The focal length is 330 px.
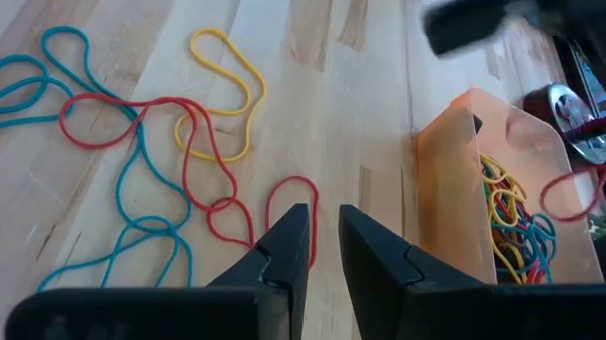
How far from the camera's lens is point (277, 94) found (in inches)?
10.30

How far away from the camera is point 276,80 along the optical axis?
266mm

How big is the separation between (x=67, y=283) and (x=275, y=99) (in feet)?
0.583

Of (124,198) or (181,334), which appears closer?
(181,334)

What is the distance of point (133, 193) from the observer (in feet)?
0.616

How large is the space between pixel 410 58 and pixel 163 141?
11.15 inches

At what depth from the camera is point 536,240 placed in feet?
0.832

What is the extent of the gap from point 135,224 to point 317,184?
12.5 centimetres

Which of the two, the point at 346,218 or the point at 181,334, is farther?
the point at 346,218

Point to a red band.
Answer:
[572,194]

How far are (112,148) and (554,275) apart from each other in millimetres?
351

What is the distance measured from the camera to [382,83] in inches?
12.82

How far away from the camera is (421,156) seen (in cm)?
30.4

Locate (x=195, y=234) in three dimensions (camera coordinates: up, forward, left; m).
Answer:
(-0.039, 0.195, 0.064)

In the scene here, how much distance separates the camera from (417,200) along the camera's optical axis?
28.9cm

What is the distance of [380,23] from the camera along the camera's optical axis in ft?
1.192

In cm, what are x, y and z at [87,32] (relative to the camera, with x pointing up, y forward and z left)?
(9.0, 21.0, 14.1)

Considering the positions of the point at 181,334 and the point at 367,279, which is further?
the point at 367,279
